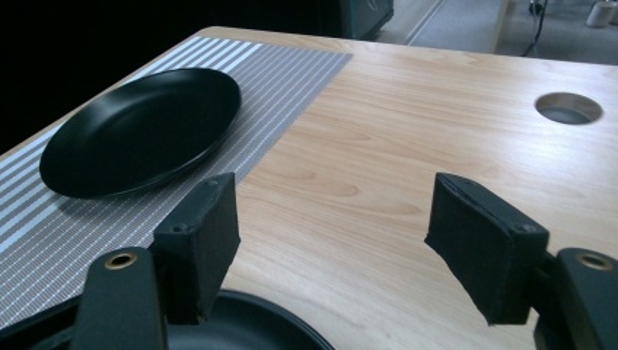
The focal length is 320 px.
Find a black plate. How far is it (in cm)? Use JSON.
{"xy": [149, 129], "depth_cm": 35.9}
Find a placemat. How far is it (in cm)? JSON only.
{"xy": [60, 229], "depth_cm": 28.8}
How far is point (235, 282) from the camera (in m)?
0.22
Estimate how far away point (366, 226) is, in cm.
23.2
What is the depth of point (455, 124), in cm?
28.6
